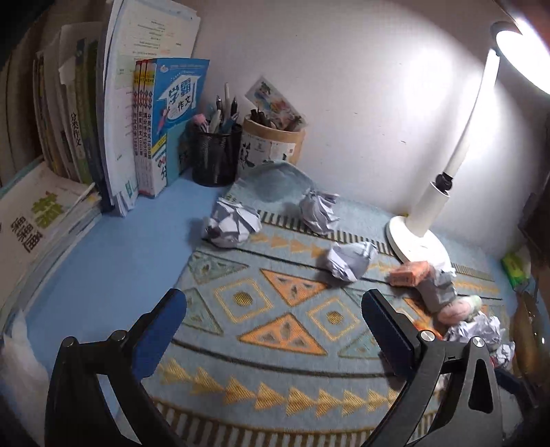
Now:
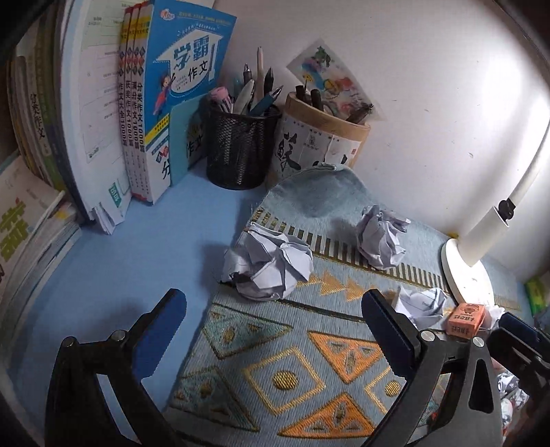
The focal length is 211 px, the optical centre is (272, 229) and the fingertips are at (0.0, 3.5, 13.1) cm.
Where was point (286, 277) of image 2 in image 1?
[240, 225]
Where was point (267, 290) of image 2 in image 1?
[229, 235]
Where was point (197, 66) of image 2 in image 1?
[183, 100]
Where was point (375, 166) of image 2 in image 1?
[319, 162]
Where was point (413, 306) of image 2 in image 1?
[345, 254]
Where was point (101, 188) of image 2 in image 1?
[122, 182]
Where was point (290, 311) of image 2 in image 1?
[247, 256]
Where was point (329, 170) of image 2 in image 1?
[272, 165]
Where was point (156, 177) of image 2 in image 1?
[157, 178]
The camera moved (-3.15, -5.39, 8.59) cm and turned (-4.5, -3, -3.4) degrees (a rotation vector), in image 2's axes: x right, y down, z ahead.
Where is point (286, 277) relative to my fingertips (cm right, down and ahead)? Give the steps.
In image 1: (240, 225)
Lens distortion: small
Corrected for the turn = (240, 225) rotated by (4.5, 3, 3.4) degrees = (252, 207)
Shift in y = 207 - 277 = -70 px
Pixels from centre = 207 - 229 = -22 px
Depth = (focal length * move down - pixels from centre * move ahead) / shift = (211 * (-5.39) - (-22) * 8.59) / (-70) = (-1137.29 - (-188.98)) / (-70) = -948.31 / (-70) = 13.5 cm
Right of the camera = (x - centre x) * depth / focal length = (286 - 272) * 13.5 / 211 = 0.9 cm
Down from the camera = (y - centre y) * depth / focal length = (277 - 229) * 13.5 / 211 = 3.1 cm
From the fingertips = (right, down, depth) - fingertips = (0.9, 3.1, 13.5) - (0.0, 3.5, 13.1) = (0.9, -0.4, 0.4) cm
Between the fingers? maybe
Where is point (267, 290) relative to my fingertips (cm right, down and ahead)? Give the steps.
In image 1: (229, 235)
Lens distortion: small
Corrected for the turn = (229, 235) rotated by (4.5, 3, 3.4) degrees = (241, 216)
Shift in y = 216 - 290 = -74 px
Pixels from centre = 216 - 229 = -13 px
Depth = (focal length * move down - pixels from centre * move ahead) / shift = (211 * (-5.39) - (-13) * 8.59) / (-74) = (-1137.29 - (-111.67)) / (-74) = -1025.62 / (-74) = 13.9 cm
Right of the camera = (x - centre x) * depth / focal length = (267 - 272) * 13.9 / 211 = -0.3 cm
Down from the camera = (y - centre y) * depth / focal length = (290 - 229) * 13.9 / 211 = 4.0 cm
From the fingertips = (right, down, depth) - fingertips = (-0.3, 4.0, 13.9) - (0.0, 3.5, 13.1) = (-0.3, 0.5, 0.8) cm
Between the fingers? maybe
